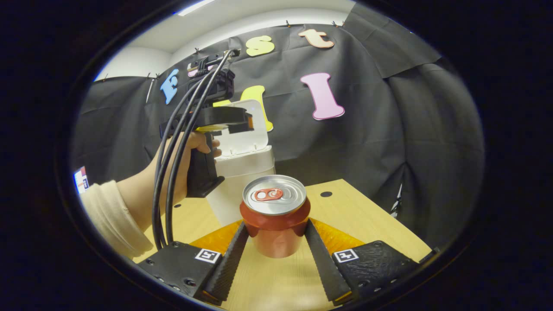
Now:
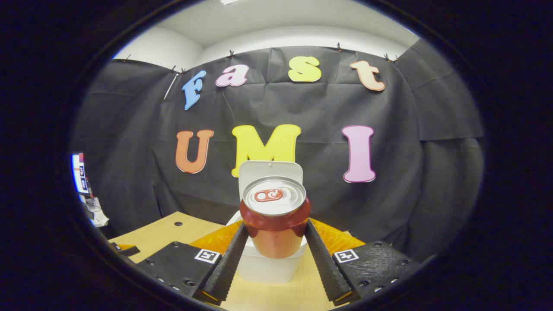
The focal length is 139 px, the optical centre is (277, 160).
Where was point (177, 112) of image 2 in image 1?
[160, 108]
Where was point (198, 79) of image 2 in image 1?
[173, 77]
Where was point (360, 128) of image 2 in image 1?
[317, 74]
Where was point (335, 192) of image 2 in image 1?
[310, 133]
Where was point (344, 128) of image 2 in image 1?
[302, 78]
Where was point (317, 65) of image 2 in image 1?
[270, 40]
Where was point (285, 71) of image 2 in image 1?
[244, 50]
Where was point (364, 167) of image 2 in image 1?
[330, 104]
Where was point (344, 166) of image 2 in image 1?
[310, 106]
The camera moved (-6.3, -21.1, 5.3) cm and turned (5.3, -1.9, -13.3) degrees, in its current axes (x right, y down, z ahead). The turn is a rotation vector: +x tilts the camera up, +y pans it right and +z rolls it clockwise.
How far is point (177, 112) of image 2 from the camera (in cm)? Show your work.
Same point in image 1: (160, 108)
Lens distortion: too large to triangulate
Depth ≈ 74.1 cm
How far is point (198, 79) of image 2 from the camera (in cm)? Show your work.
Same point in image 1: (173, 77)
Lens distortion: too large to triangulate
Depth ≈ 72.7 cm
